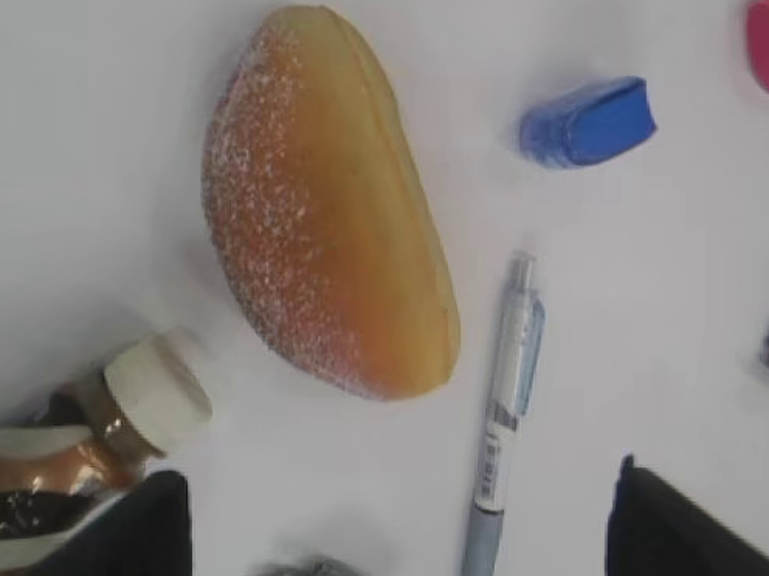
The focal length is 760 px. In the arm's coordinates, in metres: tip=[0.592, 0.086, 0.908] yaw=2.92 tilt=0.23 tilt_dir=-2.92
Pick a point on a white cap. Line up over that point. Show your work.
White cap: pixel (157, 390)
Going straight down, the gripper lands at: (326, 353)
Gap right in the picture ≈ -0.046 m
Gap up in the picture ≈ -0.014 m
Picture right, in the arm's axes = (cos(yaw), sin(yaw)) = (cos(2.92), sin(2.92)) = (-0.976, 0.220)
Picture up, in the arm's axes = (-sin(yaw), cos(yaw)) = (-0.220, -0.976)
Move = gap right * picture right + gap up * picture up = -0.046 * (-0.976, 0.220) + (-0.014) * (-0.220, -0.976) = (0.048, 0.004) m
Goal = tip + move = (0.592, 0.086) + (0.048, 0.004) = (0.640, 0.090) m
Distance to move = sqrt(0.048^2 + 0.004^2) = 0.048 m
Lined up before the move (within 0.02 m)? 0.048 >= 0.02, so no
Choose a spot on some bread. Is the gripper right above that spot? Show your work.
Bread: pixel (321, 228)
Going straight down, the gripper lands at: (326, 353)
Gap right in the picture ≈ -0.001 m
Gap up in the picture ≈ 0.035 m
Picture right, in the arm's axes = (cos(yaw), sin(yaw)) = (cos(2.92), sin(2.92)) = (-0.976, 0.220)
Picture up, in the arm's axes = (-sin(yaw), cos(yaw)) = (-0.220, -0.976)
Move = gap right * picture right + gap up * picture up = -0.001 * (-0.976, 0.220) + 0.035 * (-0.220, -0.976) = (-0.007, -0.034) m
Goal = tip + move = (0.592, 0.086) + (-0.007, -0.034) = (0.585, 0.052) m
Distance to move = sqrt((-0.007)^2 + (-0.034)^2) = 0.035 m
Lined up (within 0.02 m)? 0.035 >= 0.02, so no
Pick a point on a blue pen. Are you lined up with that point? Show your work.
Blue pen: pixel (521, 325)
Going straight down, the gripper lands at: (326, 353)
Gap right in the picture ≈ 0.076 m
Gap up in the picture ≈ -0.011 m, after correcting for the viewing angle (in raw pixels, the point is above the landing spot)
Picture right, in the arm's axes = (cos(yaw), sin(yaw)) = (cos(2.92), sin(2.92)) = (-0.976, 0.220)
Picture up, in the arm's axes = (-sin(yaw), cos(yaw)) = (-0.220, -0.976)
Move = gap right * picture right + gap up * picture up = 0.076 * (-0.976, 0.220) + (-0.011) * (-0.220, -0.976) = (-0.072, 0.027) m
Goal = tip + move = (0.592, 0.086) + (-0.072, 0.027) = (0.520, 0.113) m
Distance to move = sqrt((-0.072)^2 + 0.027^2) = 0.077 m
Lined up (within 0.02 m)? 0.077 >= 0.02, so no
